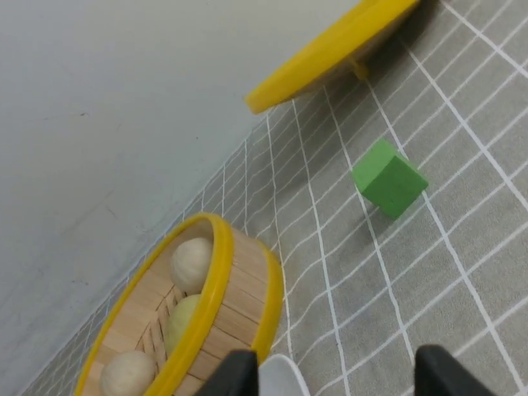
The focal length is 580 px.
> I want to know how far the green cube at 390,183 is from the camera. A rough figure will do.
Close to 388 mm.
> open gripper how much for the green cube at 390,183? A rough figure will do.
About 47 mm.
